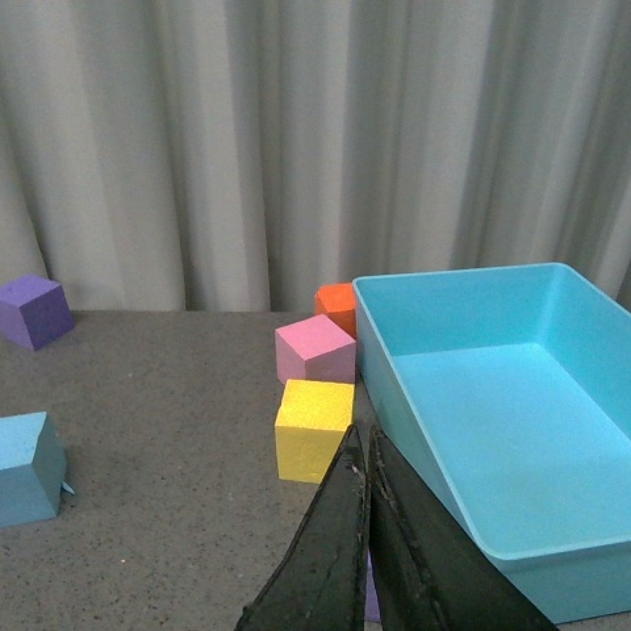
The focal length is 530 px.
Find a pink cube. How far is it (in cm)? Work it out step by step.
Location: (314, 347)
Edges: (276, 349), (355, 349)
Apparent size = 355 - 276 = 79 px
Physical size ≈ 7.8 cm
Distance = focal length · physical size / apparent size = 530 · 7.8 / 79 = 52.3 cm
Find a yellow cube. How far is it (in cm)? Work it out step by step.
Location: (314, 427)
Edges: (309, 483), (316, 382)
Apparent size = √((316 - 309)² + (483 - 382)²) = 101 px
Physical size ≈ 8.3 cm
Distance = focal length · physical size / apparent size = 530 · 8.3 / 101 = 43.6 cm
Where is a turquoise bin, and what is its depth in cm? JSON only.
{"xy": [596, 579], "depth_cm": 29.8}
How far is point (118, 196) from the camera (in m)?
0.597
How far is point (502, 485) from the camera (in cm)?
43.3
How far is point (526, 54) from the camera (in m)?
0.571
